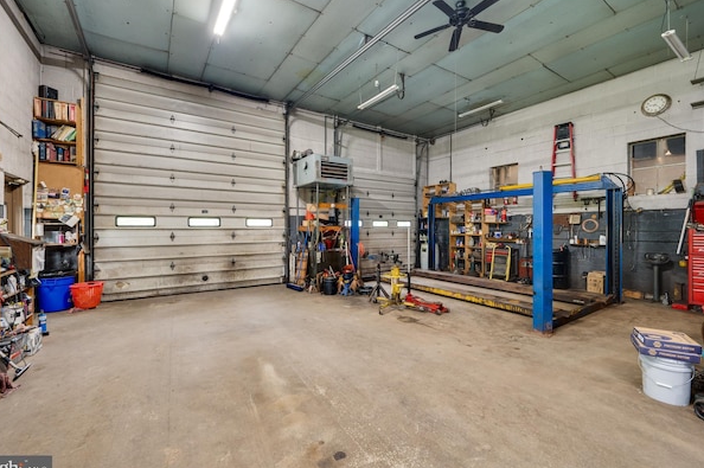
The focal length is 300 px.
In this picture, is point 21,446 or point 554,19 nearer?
point 21,446

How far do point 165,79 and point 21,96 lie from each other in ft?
7.54

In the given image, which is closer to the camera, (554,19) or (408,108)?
(554,19)

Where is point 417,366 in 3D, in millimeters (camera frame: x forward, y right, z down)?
(2987, 658, 1326)

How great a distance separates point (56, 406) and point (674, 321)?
7410 mm

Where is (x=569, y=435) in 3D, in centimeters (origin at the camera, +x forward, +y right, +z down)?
(201, 145, 134)

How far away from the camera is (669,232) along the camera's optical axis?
5.58 meters

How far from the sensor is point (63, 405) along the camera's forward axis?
2.27 m

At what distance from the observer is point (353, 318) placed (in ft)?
15.1

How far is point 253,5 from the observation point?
4153 mm

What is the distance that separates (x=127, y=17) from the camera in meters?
4.40

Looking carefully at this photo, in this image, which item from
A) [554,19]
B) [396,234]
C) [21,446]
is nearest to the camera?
[21,446]

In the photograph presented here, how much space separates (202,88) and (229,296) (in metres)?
4.56

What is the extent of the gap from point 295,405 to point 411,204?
846cm

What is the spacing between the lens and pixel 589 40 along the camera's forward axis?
500 centimetres

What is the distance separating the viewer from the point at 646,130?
19.2 feet

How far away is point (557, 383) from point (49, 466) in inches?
146

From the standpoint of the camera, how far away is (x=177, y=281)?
20.4 feet

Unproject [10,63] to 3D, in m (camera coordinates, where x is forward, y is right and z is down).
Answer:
(4.02, -4.74, -2.37)

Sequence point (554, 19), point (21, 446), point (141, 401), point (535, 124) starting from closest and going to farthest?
1. point (21, 446)
2. point (141, 401)
3. point (554, 19)
4. point (535, 124)

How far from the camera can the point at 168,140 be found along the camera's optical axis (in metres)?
6.13

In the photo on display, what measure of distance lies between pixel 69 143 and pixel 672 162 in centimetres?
1101
